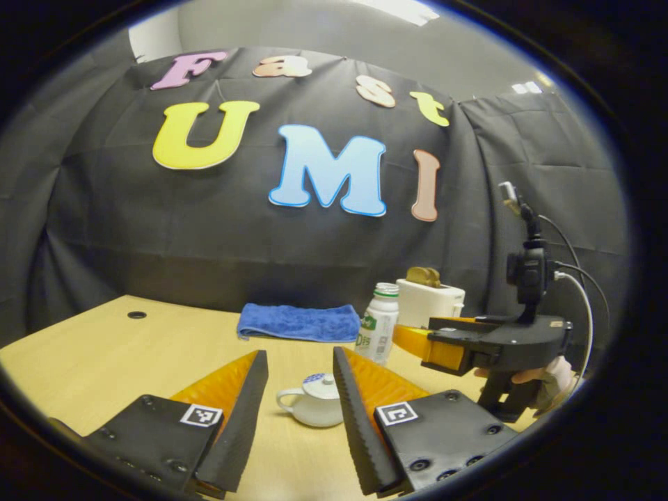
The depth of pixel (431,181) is 81.1 cm.
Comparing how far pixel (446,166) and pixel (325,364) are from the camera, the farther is pixel (446,166).
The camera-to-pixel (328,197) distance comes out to 67.6 cm.
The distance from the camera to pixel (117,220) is 43.8 cm.
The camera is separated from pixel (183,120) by 50.0 cm.
